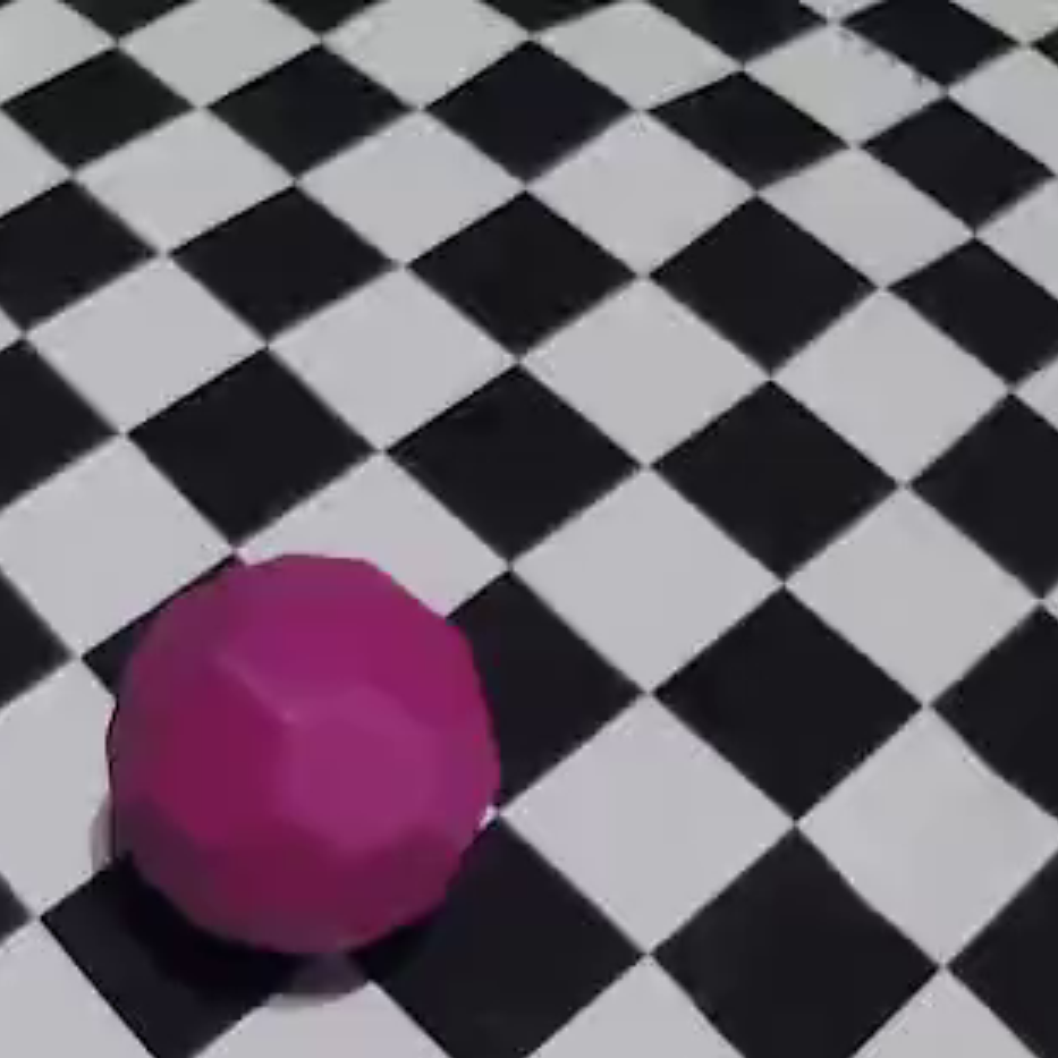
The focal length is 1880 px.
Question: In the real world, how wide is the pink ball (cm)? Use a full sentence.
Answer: Width-wise, the pink ball comes in at 3.2 cm.

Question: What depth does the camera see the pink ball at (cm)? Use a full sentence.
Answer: The distance between the lens and the pink ball is 14.5 cm.

